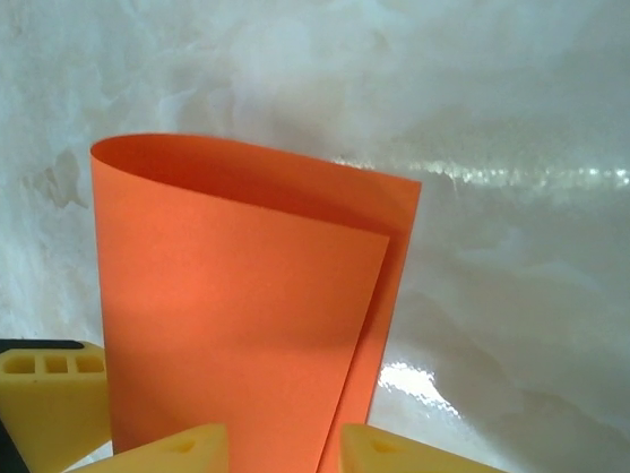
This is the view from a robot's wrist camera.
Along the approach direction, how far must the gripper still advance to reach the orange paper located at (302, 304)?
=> 2.0 cm
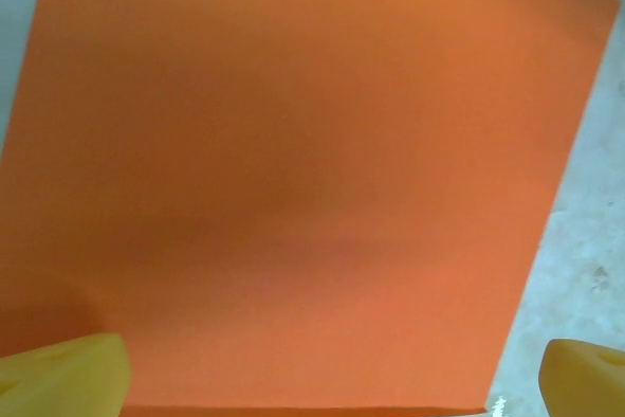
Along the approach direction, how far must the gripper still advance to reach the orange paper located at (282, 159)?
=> 4.0 cm
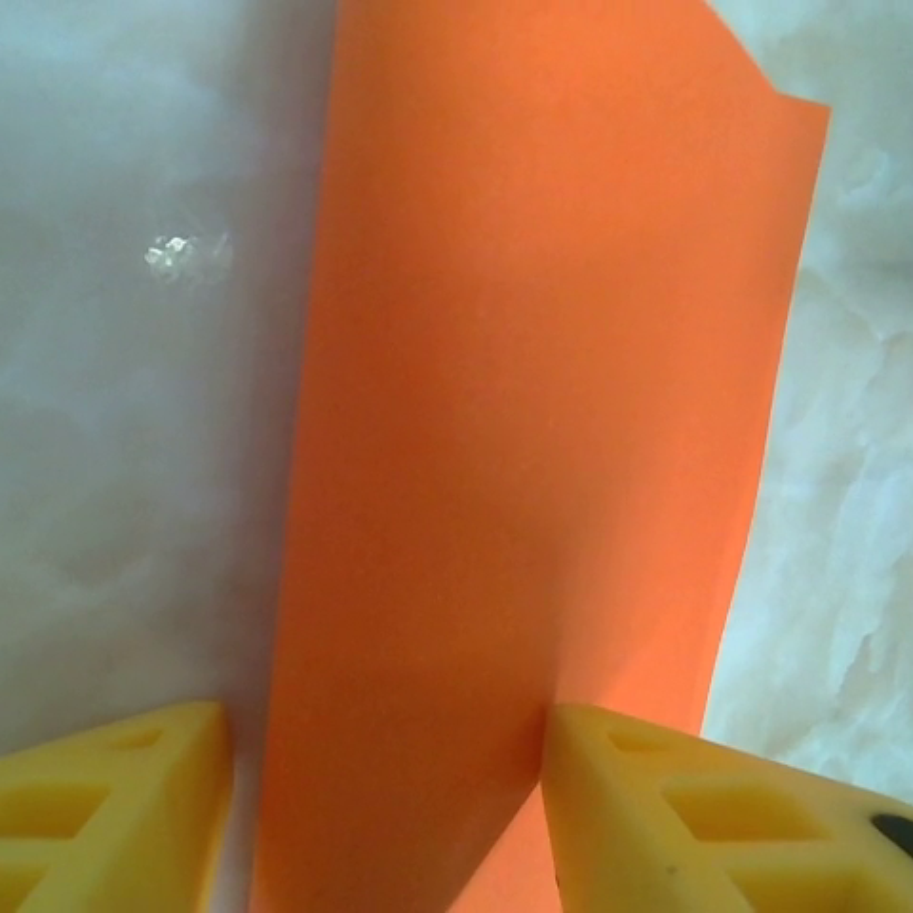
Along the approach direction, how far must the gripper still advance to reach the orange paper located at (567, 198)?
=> 2.7 cm
